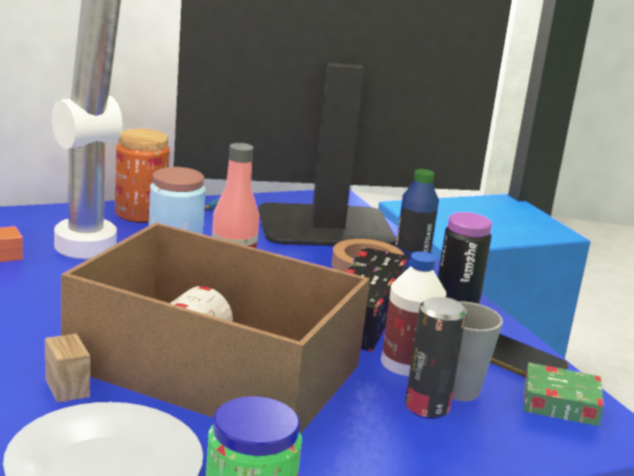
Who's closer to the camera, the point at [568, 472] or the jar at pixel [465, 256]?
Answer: Checking the point at [568, 472] against the jar at pixel [465, 256], the one with less depth is the point at [568, 472].
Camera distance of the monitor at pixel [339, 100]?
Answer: The depth at the monitor at pixel [339, 100] is 153.8 centimeters.
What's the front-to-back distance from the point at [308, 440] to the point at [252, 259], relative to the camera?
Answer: The depth gap between the point at [308, 440] and the farther point at [252, 259] is 17.0 centimeters.
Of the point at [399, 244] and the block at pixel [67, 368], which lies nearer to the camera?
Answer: Checking the point at [399, 244] against the block at pixel [67, 368], the one with less depth is the block at pixel [67, 368].
